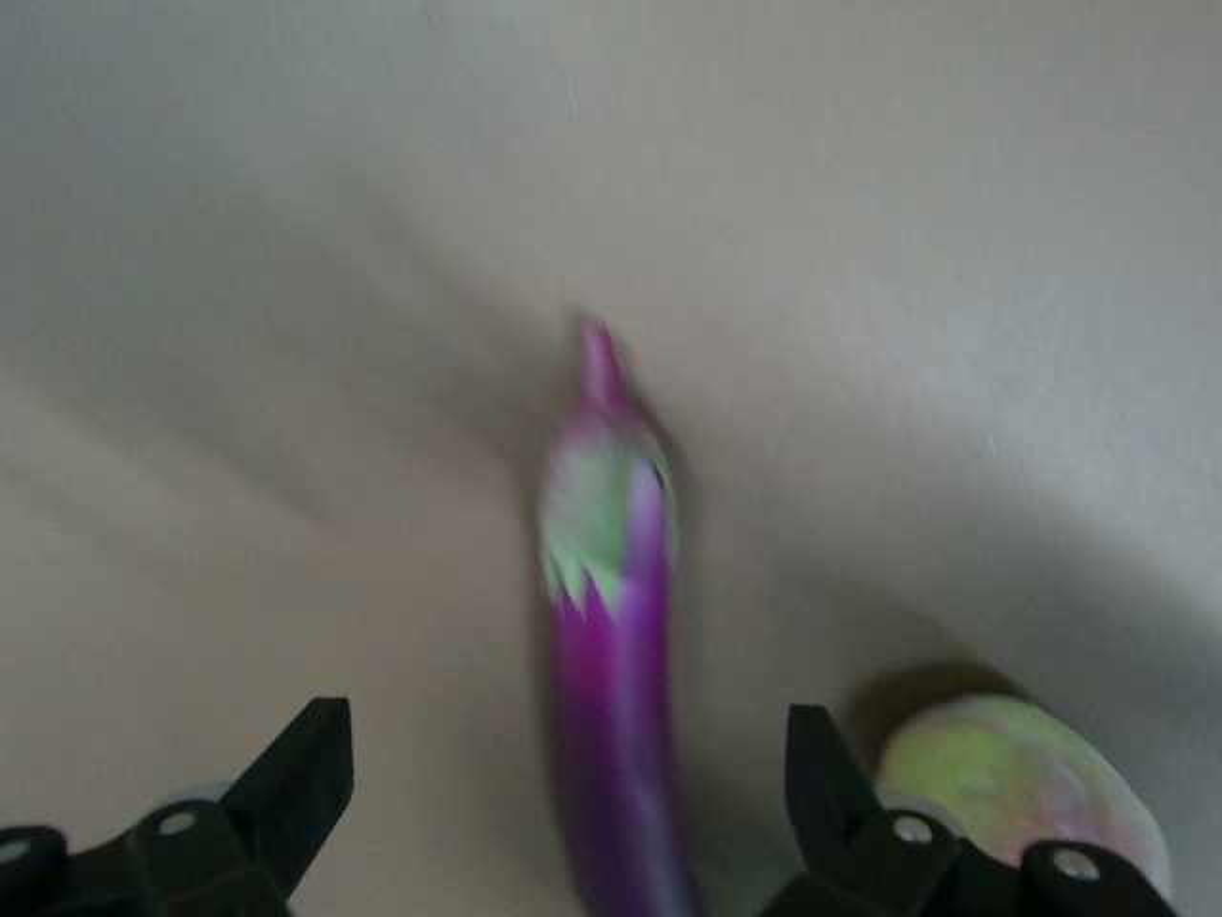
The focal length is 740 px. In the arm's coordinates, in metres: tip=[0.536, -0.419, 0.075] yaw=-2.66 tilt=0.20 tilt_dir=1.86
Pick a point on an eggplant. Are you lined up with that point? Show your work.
Eggplant: pixel (617, 652)
Going straight down, the gripper lands at: (586, 639)
Offset right in the picture ≈ 0.008 m
Offset up in the picture ≈ -0.003 m
Picture right, in the arm's axes = (cos(yaw), sin(yaw)) = (cos(-2.66), sin(-2.66)) = (-0.886, -0.463)
Picture up, in the arm's axes = (-sin(yaw), cos(yaw)) = (0.463, -0.886)
Move = offset right * picture right + offset up * picture up = 0.008 * (-0.886, -0.463) + (-0.003) * (0.463, -0.886) = (-0.008, -0.001) m
Target = tip + move = (0.536, -0.419) + (-0.008, -0.001) = (0.528, -0.420) m
Length of the move = sqrt((-0.008)^2 + (-0.001)^2) = 0.008 m
Lined up (within 0.02 m)? 0.008 < 0.02, so yes
